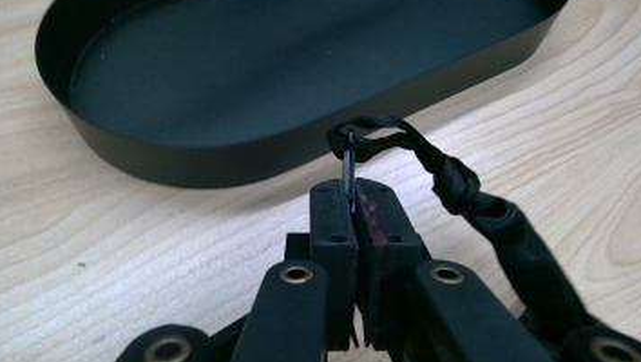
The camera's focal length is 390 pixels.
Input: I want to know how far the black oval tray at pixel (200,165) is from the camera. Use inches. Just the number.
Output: 6.1
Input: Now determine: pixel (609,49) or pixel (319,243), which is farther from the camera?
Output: pixel (609,49)
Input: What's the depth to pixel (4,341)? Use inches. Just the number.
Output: 5.1
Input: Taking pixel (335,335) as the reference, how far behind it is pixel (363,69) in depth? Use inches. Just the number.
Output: 5.4
